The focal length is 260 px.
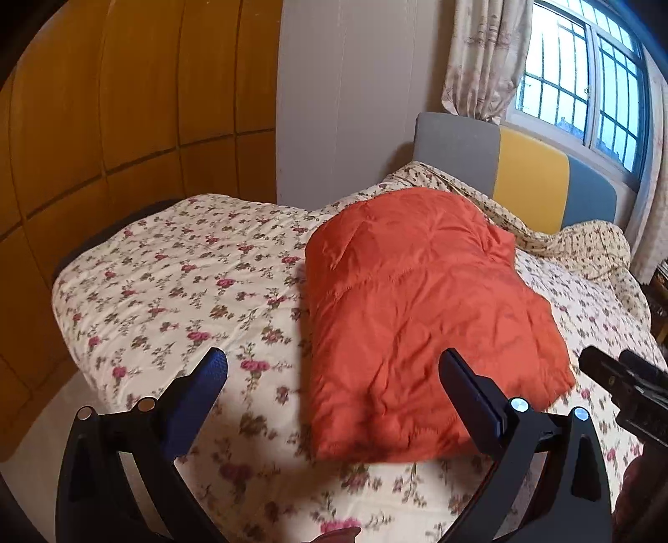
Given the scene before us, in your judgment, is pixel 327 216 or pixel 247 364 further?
pixel 327 216

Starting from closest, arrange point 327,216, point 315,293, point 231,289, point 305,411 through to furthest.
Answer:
point 305,411 → point 315,293 → point 231,289 → point 327,216

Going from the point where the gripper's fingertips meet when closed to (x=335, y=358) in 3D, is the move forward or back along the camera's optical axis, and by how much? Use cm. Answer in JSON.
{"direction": "forward", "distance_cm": 5.9}

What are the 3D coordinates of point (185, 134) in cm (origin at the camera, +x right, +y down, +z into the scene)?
(-67.9, -66.9, 91.1)

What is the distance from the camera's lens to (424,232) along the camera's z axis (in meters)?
0.258

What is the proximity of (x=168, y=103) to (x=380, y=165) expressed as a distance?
3.882ft

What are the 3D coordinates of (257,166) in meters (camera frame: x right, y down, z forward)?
(-0.481, -0.719, 1.493)

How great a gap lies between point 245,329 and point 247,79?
1.472 metres

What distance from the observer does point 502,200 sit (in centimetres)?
88.7

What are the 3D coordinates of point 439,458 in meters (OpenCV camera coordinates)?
(0.097, 0.164, 0.180)

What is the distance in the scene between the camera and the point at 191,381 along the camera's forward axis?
0.077 metres

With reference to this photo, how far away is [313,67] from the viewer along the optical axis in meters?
1.175

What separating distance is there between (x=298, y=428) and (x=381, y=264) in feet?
0.550

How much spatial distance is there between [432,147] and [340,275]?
100.3 centimetres

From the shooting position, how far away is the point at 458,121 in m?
0.884

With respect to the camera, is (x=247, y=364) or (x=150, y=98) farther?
(x=150, y=98)

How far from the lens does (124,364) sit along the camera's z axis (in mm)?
230

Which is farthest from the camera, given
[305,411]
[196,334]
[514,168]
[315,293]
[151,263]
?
[514,168]

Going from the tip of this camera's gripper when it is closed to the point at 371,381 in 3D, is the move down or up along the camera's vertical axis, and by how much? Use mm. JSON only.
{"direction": "down", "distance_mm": 39}

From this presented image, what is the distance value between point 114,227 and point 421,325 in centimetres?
92.1

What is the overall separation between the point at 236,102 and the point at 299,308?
4.422ft

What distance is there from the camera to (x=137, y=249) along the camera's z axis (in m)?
0.461

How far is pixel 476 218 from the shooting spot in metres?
0.298

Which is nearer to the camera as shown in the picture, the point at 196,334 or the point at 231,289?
the point at 196,334

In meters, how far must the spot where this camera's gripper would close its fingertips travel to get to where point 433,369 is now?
0.084

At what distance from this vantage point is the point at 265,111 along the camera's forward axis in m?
1.341

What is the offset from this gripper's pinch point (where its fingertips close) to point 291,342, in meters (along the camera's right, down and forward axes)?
(-0.048, 0.039, 0.161)
